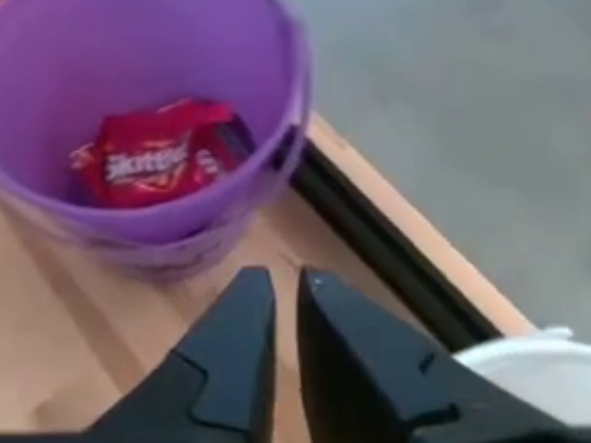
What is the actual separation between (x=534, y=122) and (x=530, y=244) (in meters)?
0.29

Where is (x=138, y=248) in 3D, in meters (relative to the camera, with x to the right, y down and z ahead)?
(-0.064, 0.011, 0.270)

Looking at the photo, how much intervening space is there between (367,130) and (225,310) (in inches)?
53.63

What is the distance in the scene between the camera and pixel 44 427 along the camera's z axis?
12.54 inches

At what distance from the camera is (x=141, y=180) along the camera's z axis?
0.35 meters

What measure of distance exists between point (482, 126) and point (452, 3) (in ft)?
1.15

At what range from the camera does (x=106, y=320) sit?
34.3cm

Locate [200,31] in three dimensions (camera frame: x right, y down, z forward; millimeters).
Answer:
(-49, -98, 337)

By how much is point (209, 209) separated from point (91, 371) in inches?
5.09

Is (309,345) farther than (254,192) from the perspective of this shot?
No

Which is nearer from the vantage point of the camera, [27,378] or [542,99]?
[27,378]

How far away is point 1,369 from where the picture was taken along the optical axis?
1.076 ft

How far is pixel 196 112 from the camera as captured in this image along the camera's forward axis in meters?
0.36

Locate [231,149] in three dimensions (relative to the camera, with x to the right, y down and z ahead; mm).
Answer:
(-36, -40, 368)

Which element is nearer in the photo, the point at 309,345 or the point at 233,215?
the point at 309,345

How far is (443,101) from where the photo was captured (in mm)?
1465

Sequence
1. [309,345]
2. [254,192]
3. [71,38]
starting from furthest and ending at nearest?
1. [71,38]
2. [254,192]
3. [309,345]

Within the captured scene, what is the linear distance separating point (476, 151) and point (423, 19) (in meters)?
0.36

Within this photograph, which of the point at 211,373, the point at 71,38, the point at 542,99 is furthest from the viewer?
the point at 542,99

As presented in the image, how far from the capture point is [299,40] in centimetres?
28.3

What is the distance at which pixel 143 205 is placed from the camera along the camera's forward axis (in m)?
0.35

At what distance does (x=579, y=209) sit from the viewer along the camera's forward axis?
1.37m

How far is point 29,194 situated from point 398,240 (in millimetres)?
189
